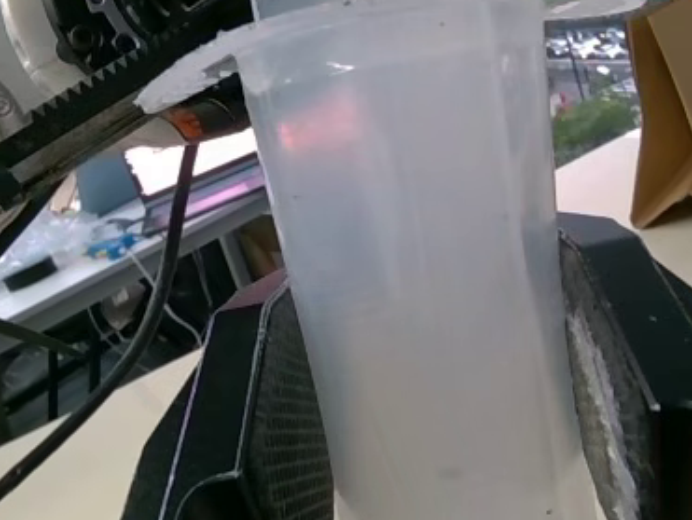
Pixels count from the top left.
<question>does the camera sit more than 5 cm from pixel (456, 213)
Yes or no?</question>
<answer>yes</answer>
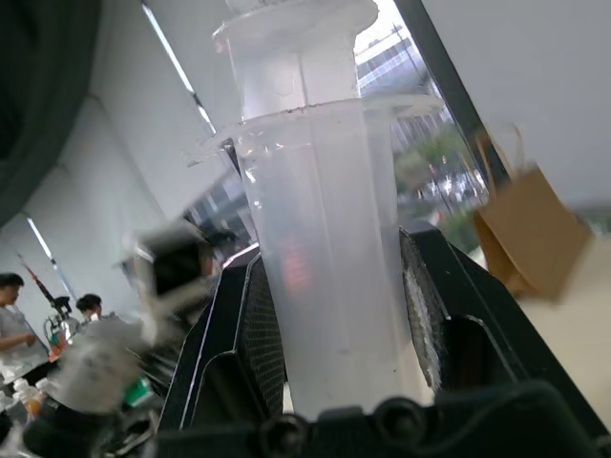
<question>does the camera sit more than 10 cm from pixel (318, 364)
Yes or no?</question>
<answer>no</answer>
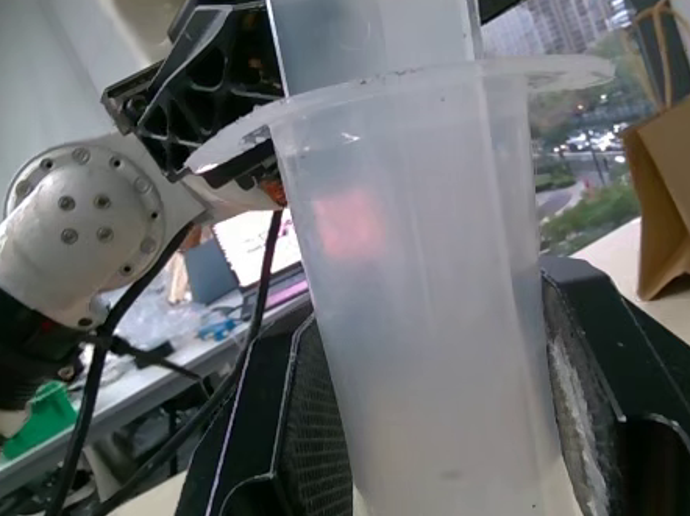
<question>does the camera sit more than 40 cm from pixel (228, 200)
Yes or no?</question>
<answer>no</answer>
